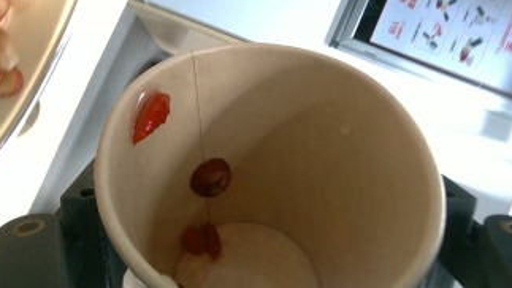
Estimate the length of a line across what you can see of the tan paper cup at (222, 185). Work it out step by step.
Physical size ≈ 6.9 cm
Edge pixels: (94, 185), (441, 185)
Size in pixels = 441 - 94 = 347 px
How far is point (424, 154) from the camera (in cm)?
7.4
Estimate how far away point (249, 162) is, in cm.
12.9
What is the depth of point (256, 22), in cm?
145.8
